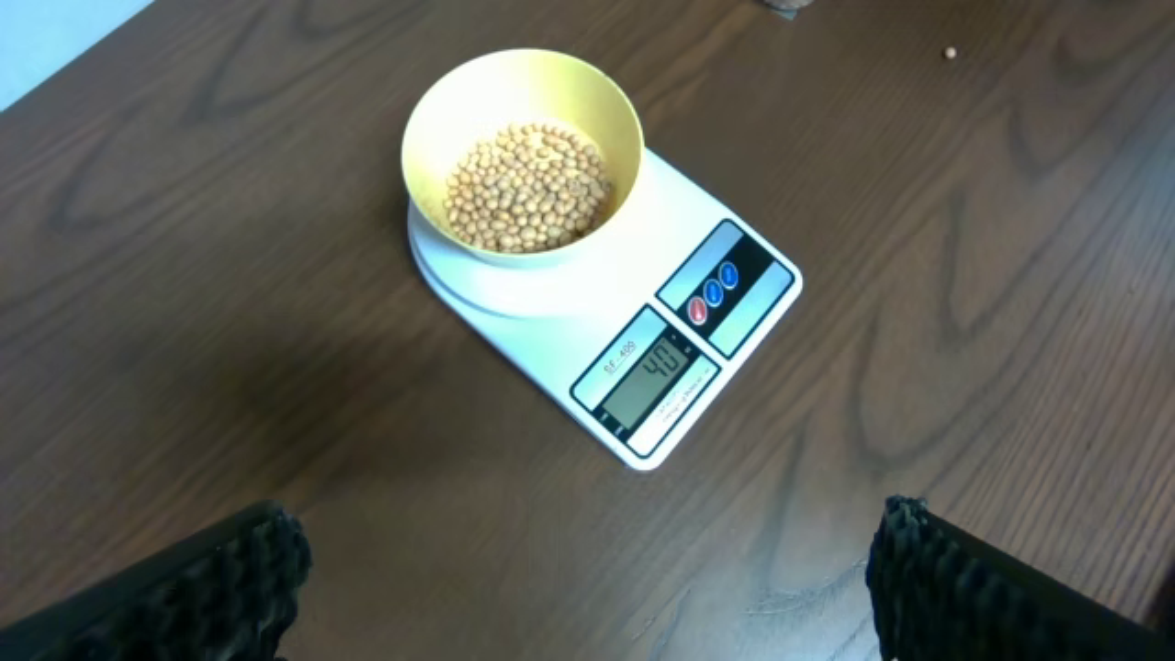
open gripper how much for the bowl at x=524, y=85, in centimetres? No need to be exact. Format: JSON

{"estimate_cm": 12}

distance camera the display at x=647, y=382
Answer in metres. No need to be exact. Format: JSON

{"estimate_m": 0.32}

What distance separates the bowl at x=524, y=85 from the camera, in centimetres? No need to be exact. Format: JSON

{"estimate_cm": 33}

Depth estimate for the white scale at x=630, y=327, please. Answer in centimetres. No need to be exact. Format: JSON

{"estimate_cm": 33}

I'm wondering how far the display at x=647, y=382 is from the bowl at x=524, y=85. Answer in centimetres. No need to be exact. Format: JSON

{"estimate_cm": 18}

